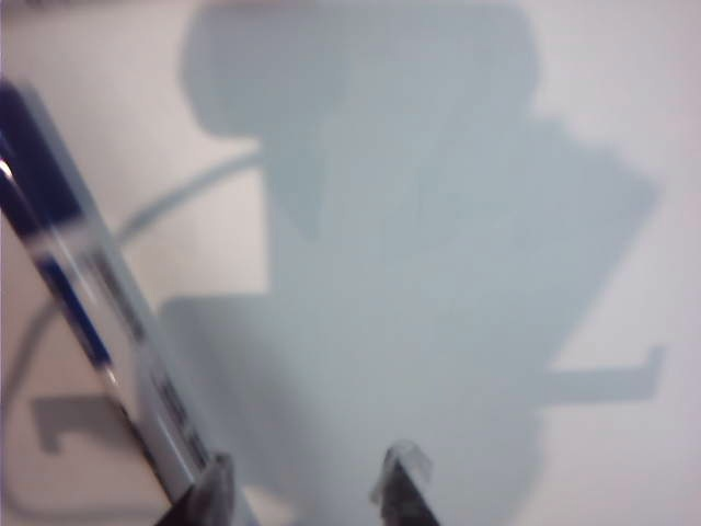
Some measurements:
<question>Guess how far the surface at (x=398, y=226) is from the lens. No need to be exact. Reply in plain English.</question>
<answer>I'd say 13 centimeters.</answer>
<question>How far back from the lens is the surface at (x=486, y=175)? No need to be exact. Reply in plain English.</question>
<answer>I'd say 13 centimeters.</answer>
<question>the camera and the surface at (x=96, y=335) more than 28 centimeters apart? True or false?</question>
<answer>false</answer>
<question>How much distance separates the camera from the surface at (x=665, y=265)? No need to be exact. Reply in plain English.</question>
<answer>Approximately 15 centimeters.</answer>
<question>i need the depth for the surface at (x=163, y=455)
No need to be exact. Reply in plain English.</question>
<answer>13 centimeters.</answer>
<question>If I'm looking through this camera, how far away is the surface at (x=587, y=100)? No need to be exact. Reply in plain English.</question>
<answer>Maybe 13 centimeters.</answer>
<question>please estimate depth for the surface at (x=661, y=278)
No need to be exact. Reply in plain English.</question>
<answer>Its depth is about 15 centimeters.</answer>
